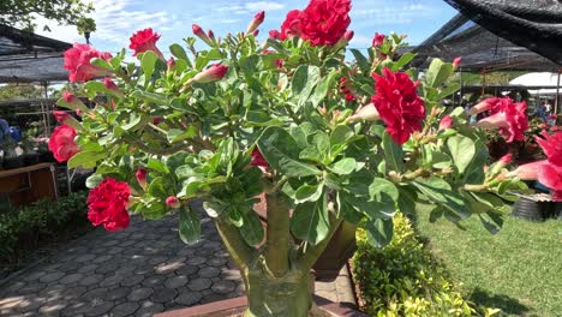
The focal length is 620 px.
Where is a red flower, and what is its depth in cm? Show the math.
Pixel: (399, 105)
Edges: (386, 67), (407, 139)
Span in the image = √((407 − 386)² + (139 − 67)²) = 75 px
Physical span ≈ 6.9 cm
Depth = focal length × physical span / span in the image = 620 × 6.9 / 75 = 57.0 cm
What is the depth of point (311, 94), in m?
0.71
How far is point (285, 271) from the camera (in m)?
0.92
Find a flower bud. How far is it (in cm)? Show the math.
Pixel: (210, 75)
Edges: (186, 84), (227, 67)
Span in the image = √((227 − 186)² + (84 − 67)²) = 44 px
Physical span ≈ 4.9 cm
Depth = focal length × physical span / span in the image = 620 × 4.9 / 44 = 69.0 cm
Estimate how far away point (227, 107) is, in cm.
69.9
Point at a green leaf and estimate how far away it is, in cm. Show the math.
Pixel: (284, 153)
Edges: (263, 133), (309, 175)
Span in the image = √((309 − 263)² + (175 − 133)²) = 62 px
Physical span ≈ 6.0 cm
Depth = focal length × physical span / span in the image = 620 × 6.0 / 62 = 60.0 cm
